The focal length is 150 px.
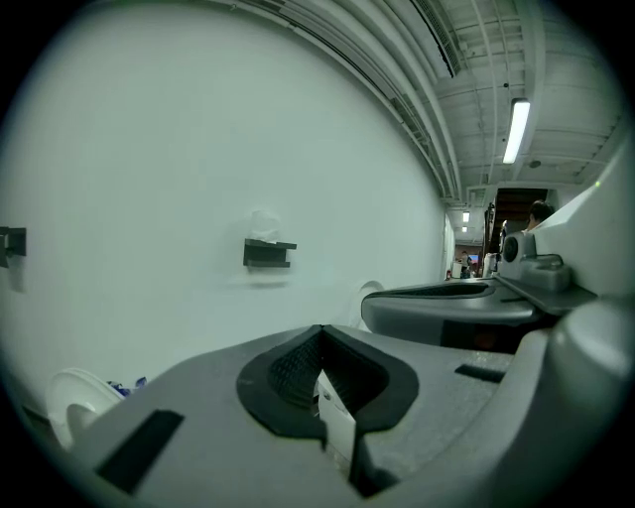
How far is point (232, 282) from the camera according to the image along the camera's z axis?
497 millimetres

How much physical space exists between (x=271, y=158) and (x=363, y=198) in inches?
25.08

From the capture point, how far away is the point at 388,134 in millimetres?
1167

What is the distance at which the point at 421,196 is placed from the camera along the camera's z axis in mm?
1793

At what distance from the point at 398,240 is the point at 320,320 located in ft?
3.48

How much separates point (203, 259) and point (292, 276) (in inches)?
14.07

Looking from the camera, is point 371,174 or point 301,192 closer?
point 301,192

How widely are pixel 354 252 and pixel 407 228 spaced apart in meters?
0.96

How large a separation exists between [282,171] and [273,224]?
0.24m

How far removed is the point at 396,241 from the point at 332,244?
830 mm

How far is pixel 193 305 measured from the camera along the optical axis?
41.2 cm

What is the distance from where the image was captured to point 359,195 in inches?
36.00

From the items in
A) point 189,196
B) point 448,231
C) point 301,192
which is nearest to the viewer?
point 189,196

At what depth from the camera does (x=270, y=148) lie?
53.7cm

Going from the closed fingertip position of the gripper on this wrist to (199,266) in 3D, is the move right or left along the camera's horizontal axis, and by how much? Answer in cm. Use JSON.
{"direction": "left", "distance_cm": 40.6}

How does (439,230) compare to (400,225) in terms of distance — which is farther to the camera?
(439,230)

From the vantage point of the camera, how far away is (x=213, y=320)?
0.45 metres

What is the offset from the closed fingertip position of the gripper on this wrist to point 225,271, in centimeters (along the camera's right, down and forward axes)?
(-33.8, 1.0, 37.1)

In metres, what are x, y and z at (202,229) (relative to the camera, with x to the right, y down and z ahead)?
(-0.386, -0.080, 0.424)

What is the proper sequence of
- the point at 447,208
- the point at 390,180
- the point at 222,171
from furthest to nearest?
the point at 447,208, the point at 390,180, the point at 222,171

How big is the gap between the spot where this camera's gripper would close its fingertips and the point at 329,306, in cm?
74.6

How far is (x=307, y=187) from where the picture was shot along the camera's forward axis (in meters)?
0.67

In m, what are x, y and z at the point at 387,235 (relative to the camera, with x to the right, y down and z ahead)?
(0.576, -0.150, 1.186)

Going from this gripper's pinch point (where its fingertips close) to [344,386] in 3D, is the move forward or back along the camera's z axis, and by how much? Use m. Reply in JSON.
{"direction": "back", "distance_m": 0.035}

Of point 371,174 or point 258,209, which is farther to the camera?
point 371,174

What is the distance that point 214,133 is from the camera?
0.39 metres

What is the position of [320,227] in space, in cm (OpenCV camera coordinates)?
(1.1, -12.9, 73.6)
